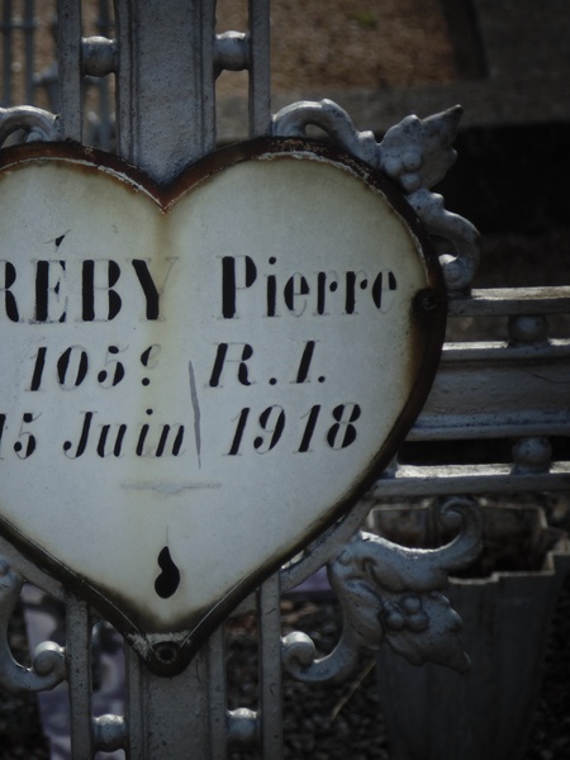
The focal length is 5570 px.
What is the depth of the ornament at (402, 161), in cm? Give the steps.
Endpoints: (281, 109), (473, 281)
Real size ≈ 11.7 cm
Size in pixels = √((473 - 281)² + (281 - 109)²) = 258 px
Depth = focal length · real size / size in pixels = 5570 · 11.7 / 258 = 252.6 cm
